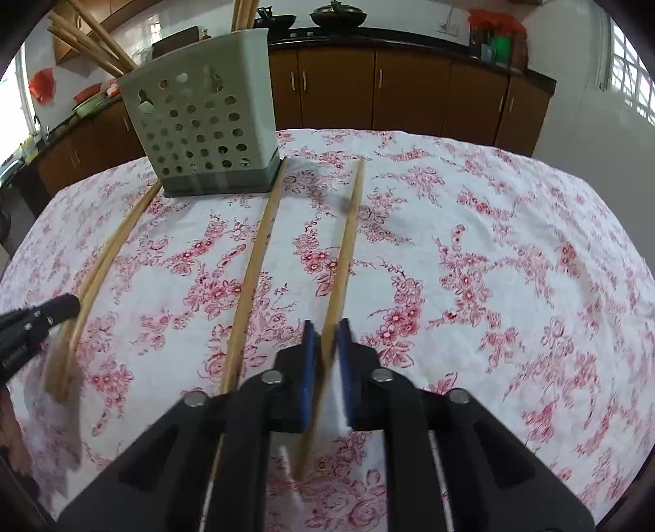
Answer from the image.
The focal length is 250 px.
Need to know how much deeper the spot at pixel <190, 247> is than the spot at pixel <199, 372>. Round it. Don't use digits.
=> Six centimetres.
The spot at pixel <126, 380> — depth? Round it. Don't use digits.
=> Eleven centimetres.
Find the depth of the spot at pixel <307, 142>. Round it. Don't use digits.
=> Twenty-eight centimetres.
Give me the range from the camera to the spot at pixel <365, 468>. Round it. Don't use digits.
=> Nine centimetres.
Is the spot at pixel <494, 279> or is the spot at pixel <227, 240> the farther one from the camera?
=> The spot at pixel <227, 240>.
